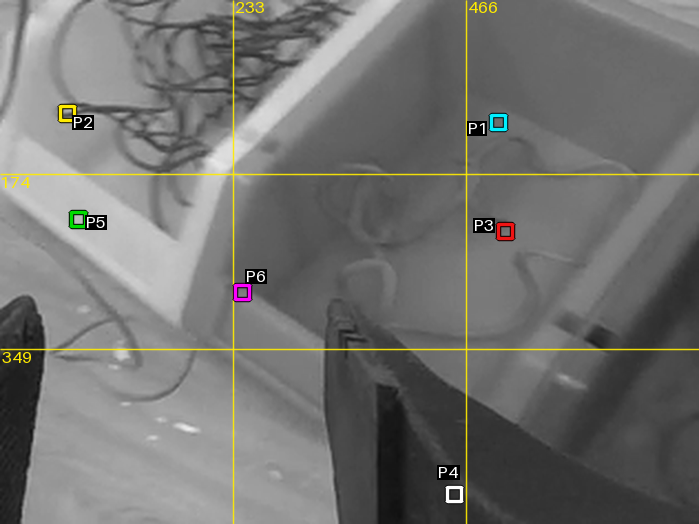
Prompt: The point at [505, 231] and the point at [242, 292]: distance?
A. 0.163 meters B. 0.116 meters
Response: B

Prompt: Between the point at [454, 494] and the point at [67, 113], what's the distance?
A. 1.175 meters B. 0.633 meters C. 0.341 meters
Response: C

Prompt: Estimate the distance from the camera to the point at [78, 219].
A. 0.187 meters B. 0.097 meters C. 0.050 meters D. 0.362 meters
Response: D

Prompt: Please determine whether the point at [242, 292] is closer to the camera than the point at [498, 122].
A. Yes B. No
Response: A

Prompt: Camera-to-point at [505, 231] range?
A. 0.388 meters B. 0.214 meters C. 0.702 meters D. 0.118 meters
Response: A

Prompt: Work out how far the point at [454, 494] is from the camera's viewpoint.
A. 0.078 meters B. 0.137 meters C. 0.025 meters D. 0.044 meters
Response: A

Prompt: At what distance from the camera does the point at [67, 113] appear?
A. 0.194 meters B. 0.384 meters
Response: B

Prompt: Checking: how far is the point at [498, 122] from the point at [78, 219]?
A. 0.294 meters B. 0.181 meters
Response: B

